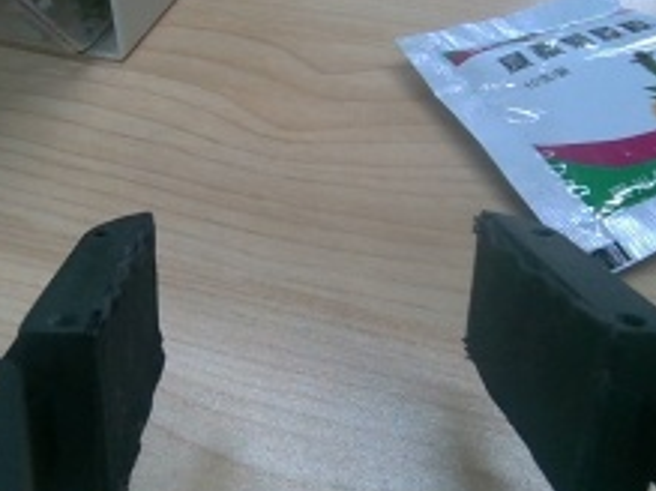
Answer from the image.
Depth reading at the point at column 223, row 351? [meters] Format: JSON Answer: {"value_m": 0.135}
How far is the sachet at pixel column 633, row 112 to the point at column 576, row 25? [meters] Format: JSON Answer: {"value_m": 0.041}
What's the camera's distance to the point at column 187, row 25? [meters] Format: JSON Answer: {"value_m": 0.206}
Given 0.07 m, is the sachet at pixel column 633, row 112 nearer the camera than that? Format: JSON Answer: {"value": false}
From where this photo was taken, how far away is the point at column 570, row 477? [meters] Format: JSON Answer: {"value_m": 0.079}
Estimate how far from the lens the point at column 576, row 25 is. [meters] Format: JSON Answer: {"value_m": 0.188}
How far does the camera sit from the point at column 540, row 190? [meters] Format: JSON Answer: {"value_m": 0.151}
